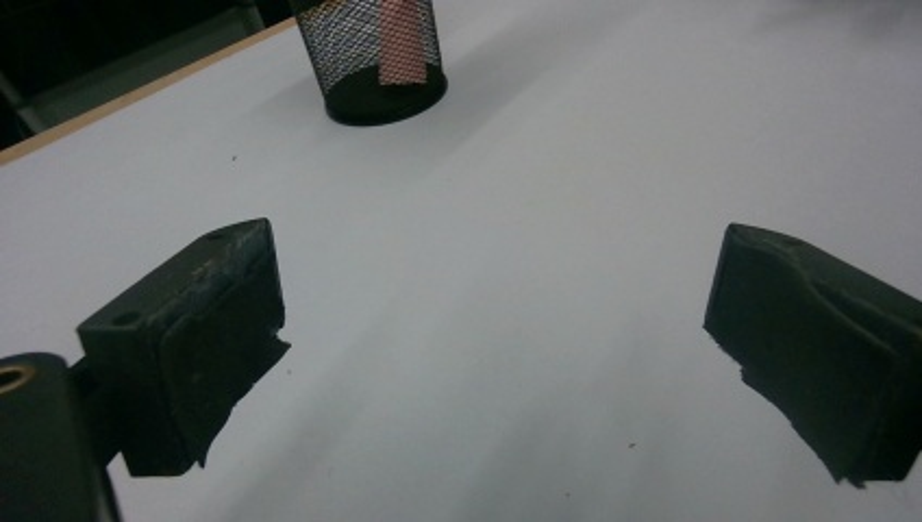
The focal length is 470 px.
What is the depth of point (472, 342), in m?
0.163
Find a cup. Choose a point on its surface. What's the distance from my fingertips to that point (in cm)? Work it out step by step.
Where the fingertips would meet: at (504, 288), depth ~ 11.2 cm
Cup: at (375, 57), depth ~ 28.8 cm
Forward = object depth - fingertip depth = 28.8 - 11.2 = 17.6 cm
Right of the fingertips ~ -6.2 cm
Down from the fingertips ~ -13.1 cm
Total distance = sqrt(forward**2 + right**2 + down**2) = sqrt(17.6**2 + (-6.2)**2 + (-13.1)**2) = 22.8 cm
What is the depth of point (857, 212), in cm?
18.2
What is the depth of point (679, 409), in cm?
13.5
